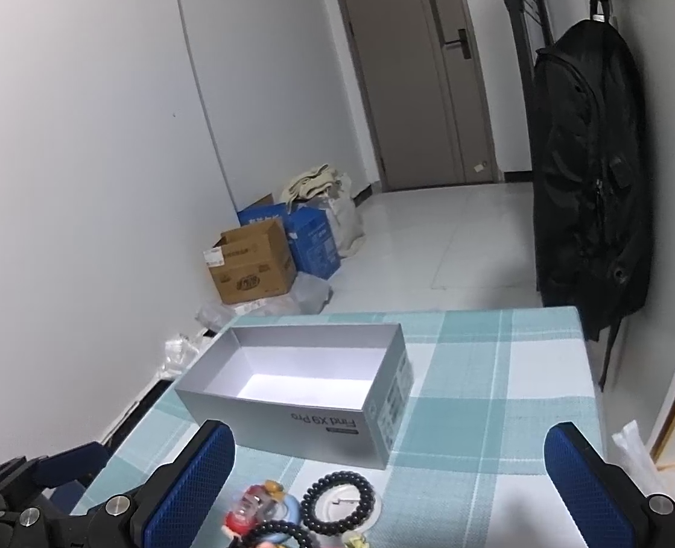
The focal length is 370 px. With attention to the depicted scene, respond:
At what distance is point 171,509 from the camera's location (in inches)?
2.54

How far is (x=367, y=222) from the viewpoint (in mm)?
2148

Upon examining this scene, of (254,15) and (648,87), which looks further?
(254,15)

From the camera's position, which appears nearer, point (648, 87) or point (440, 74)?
point (648, 87)

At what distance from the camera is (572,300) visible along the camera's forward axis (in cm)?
44.5

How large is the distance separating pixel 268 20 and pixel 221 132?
792 millimetres

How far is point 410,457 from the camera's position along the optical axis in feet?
0.773

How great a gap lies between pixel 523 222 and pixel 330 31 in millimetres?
1827

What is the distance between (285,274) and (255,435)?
3.295 ft

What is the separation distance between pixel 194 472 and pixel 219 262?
3.998 ft

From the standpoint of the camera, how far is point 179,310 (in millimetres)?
1213

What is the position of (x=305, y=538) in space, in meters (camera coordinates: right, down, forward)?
(-0.025, 0.158, 0.184)

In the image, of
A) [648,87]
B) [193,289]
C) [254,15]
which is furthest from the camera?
[254,15]

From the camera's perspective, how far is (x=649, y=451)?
0.333 meters

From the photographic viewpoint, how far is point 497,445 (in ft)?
0.720

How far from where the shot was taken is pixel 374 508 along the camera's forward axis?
0.657 feet

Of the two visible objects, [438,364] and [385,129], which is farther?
[385,129]

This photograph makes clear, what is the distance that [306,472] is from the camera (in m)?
0.250

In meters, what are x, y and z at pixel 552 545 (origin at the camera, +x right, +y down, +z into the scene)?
(0.115, 0.149, 0.139)

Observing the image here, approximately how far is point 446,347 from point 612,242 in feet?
0.862

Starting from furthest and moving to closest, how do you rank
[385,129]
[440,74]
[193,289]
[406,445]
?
1. [385,129]
2. [440,74]
3. [193,289]
4. [406,445]

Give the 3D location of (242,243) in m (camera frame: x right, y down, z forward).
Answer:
(-0.317, -0.103, 1.206)

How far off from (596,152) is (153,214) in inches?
47.63
